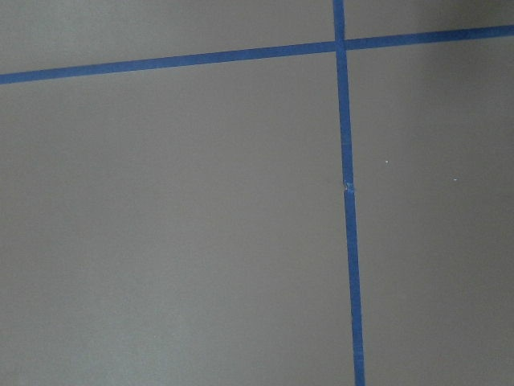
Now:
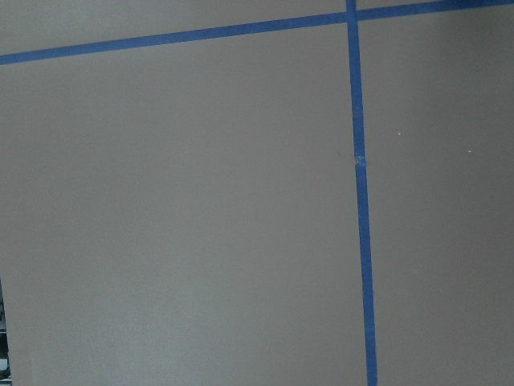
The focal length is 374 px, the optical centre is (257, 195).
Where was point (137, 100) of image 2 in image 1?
[127, 124]
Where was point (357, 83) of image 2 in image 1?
[346, 111]
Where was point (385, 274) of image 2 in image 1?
[371, 298]
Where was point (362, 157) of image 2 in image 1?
[350, 183]
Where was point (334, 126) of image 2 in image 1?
[323, 153]
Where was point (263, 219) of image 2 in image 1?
[252, 244]
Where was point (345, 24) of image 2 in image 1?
[334, 53]
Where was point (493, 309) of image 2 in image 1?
[475, 331]
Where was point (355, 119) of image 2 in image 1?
[343, 146]
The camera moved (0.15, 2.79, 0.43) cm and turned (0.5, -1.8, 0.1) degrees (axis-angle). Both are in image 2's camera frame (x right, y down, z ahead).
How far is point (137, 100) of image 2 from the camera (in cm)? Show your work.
Same point in image 1: (127, 124)
Lens distortion: small
Corrected for the turn = (127, 124) rotated by (-0.5, 1.8, -0.1) degrees = (140, 128)
Shift in y = 128 − 100 = 28 px
Pixels from centre = 128 − 195 = -67 px
Depth = (focal length × move down − pixels from centre × move ahead) / shift = (374 × 2.79 − (-67) × 0.43) / 28 = (1043.46 − (-28.81)) / 28 = 1072.27 / 28 = 38.3 cm
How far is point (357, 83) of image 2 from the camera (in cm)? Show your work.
Same point in image 1: (346, 111)
Lens distortion: small
Corrected for the turn = (346, 111) rotated by (-0.5, 1.8, -0.1) degrees = (358, 114)
Shift in y = 114 − 83 = 31 px
Pixels from centre = 114 − 195 = -81 px
Depth = (focal length × move down − pixels from centre × move ahead) / shift = (374 × 2.79 − (-81) × 0.43) / 31 = (1043.46 − (-34.83)) / 31 = 1078.29 / 31 = 34.8 cm
